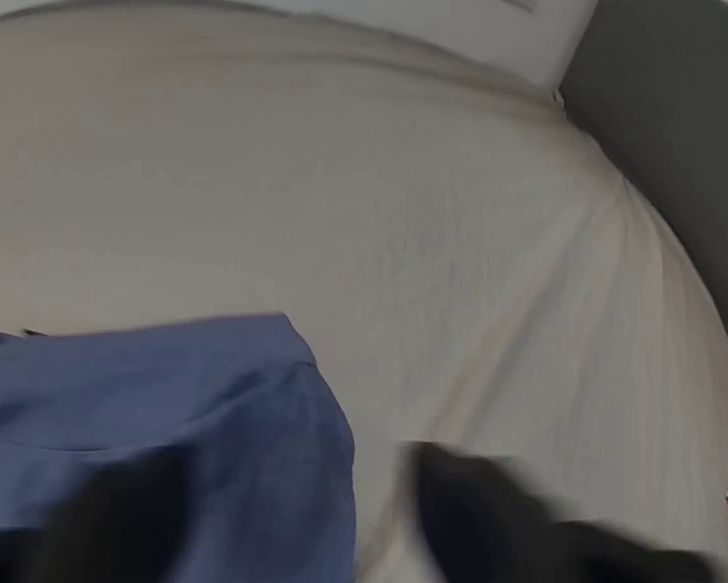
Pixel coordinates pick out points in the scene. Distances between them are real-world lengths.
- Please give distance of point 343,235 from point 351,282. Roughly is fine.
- 4 centimeters
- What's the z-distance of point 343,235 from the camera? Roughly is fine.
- 26 centimeters
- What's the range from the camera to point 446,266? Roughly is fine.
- 27 centimeters
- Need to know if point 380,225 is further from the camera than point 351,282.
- Yes
